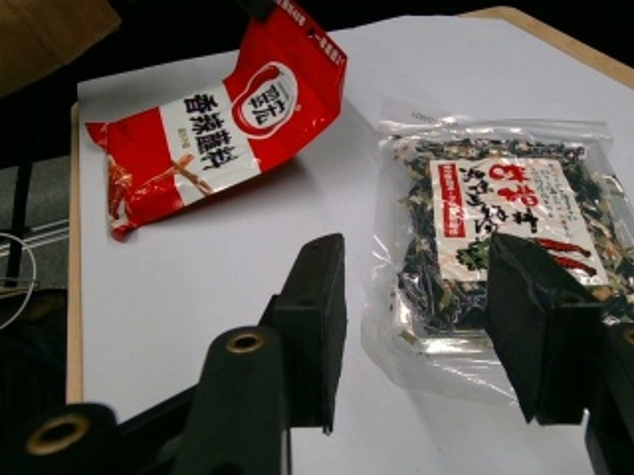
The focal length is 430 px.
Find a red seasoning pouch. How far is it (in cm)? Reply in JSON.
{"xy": [218, 119], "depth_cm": 35.6}
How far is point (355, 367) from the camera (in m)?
0.23
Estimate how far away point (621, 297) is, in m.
0.24
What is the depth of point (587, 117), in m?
0.39
